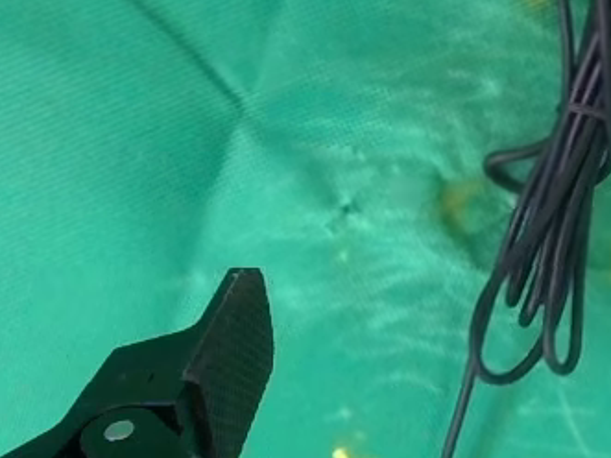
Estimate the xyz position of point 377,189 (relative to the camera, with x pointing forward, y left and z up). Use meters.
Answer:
(0.207, -0.019, 0.010)

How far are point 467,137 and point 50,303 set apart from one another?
4.34 inches

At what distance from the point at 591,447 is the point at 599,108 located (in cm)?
11.0

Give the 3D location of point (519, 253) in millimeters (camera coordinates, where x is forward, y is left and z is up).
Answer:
(204, -56, -6)

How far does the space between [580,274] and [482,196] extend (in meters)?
0.035

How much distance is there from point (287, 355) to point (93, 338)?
0.157 feet

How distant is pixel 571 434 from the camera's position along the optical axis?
0.765 ft

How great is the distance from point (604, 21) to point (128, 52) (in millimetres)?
110

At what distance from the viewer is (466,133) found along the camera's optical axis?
20.4 cm

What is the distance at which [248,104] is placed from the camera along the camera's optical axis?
20.0 cm

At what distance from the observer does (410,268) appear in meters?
0.214

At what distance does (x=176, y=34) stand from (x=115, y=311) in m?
0.070

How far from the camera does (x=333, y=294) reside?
215 mm

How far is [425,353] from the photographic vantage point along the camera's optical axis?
0.728 feet

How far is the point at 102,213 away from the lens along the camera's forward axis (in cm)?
20.5

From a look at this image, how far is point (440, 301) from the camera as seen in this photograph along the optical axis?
21.7cm

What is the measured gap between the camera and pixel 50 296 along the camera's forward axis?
8.27 inches

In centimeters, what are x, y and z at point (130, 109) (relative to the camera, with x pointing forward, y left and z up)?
(19.9, 3.9, 2.7)
